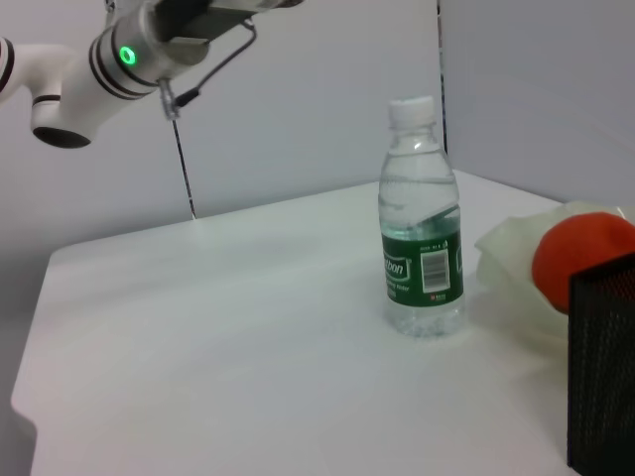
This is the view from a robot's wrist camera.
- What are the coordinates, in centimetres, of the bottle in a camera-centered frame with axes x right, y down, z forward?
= (6.7, -1.9, 42.1)
